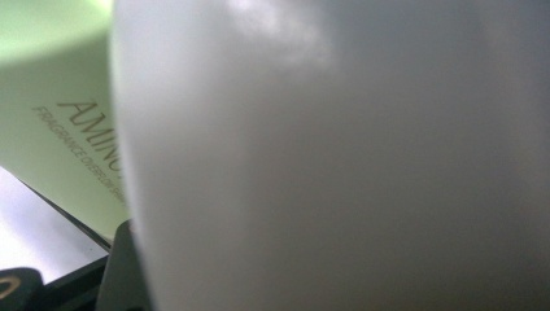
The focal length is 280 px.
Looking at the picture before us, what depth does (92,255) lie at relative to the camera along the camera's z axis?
21.2cm

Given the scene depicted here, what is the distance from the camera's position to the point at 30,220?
0.226 metres

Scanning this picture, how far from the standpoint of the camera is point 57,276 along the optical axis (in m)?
0.203

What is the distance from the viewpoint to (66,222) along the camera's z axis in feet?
0.742

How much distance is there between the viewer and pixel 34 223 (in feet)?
0.737

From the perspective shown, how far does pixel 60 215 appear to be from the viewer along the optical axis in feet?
0.752

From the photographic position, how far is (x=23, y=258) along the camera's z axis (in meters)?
0.210

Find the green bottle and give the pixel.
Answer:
(57, 117)
